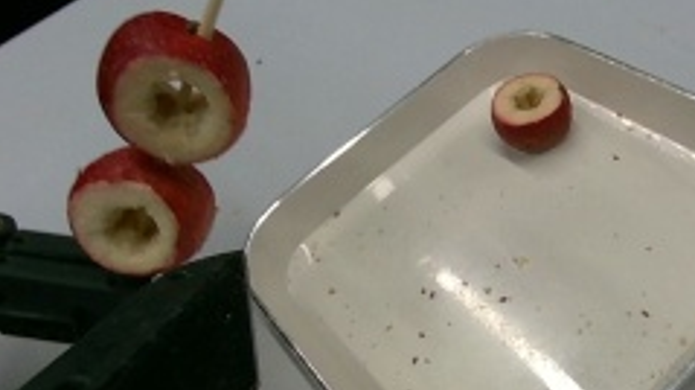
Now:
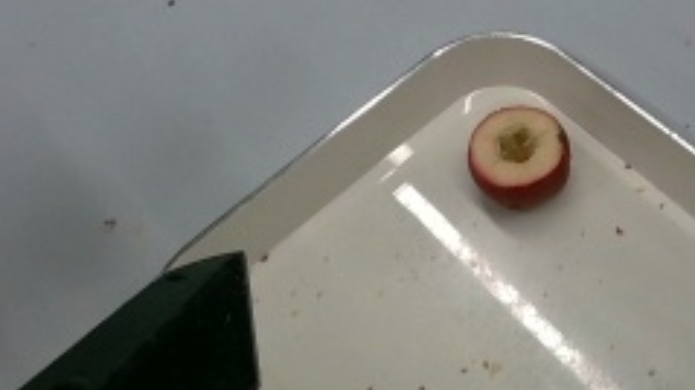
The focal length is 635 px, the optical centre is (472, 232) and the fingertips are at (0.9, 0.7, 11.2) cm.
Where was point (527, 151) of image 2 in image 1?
[535, 103]
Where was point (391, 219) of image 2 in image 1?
[434, 174]
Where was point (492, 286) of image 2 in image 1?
[517, 208]
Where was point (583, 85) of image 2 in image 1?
[580, 61]
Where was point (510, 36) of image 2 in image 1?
[520, 33]
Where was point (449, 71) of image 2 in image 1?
[475, 64]
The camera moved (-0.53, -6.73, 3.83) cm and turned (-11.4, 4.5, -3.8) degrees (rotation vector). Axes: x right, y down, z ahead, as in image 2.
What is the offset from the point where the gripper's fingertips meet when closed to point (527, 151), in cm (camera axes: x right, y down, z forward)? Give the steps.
Same point in image 1: (535, 103)
Lens distortion: small
Corrected for the turn = (535, 103) rotated by (11.4, -4.5, 3.8) degrees = (500, -32)
Disparity in y = -32 - 151 = -183 px
Pixels from centre = -32 - 232 = -264 px
Depth = (focal length * move down - pixels from centre * move ahead) / disparity = (635 * (-6.73) - (-264) * 3.83) / (-183) = (-4273.55 - (-1011.12)) / (-183) = -3262.43 / (-183) = 17.8 cm
Right of the camera = (x - centre x) * depth / focal length = (527 - 472) * 17.8 / 635 = 1.5 cm
Down from the camera = (y - centre y) * depth / focal length = (151 - 232) * 17.8 / 635 = -2.3 cm
Offset = (right, down, depth) - fingertips = (1.5, -2.3, 17.8) - (0.9, 0.7, 11.2) = (0.6, -3.0, 6.6) cm
Would closing now pinch that exact spot? no
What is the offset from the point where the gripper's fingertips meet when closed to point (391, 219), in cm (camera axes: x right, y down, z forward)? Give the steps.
Same point in image 1: (434, 174)
Lens distortion: small
Corrected for the turn = (434, 174) rotated by (11.4, -4.5, 3.8) degrees = (389, 37)
Disparity in y = 37 - 219 = -182 px
Pixels from centre = 37 - 232 = -195 px
Depth = (focal length * move down - pixels from centre * move ahead) / disparity = (635 * (-6.73) - (-195) * 3.83) / (-182) = (-4273.55 - (-746.85)) / (-182) = -3526.7 / (-182) = 19.4 cm
Right of the camera = (x - centre x) * depth / focal length = (391 - 472) * 19.4 / 635 = -2.5 cm
Down from the camera = (y - centre y) * depth / focal length = (219 - 232) * 19.4 / 635 = -0.4 cm
Offset = (right, down, depth) - fingertips = (-2.5, -0.4, 19.4) - (0.9, 0.7, 11.2) = (-3.4, -1.1, 8.2) cm
Would closing now pinch that exact spot? no
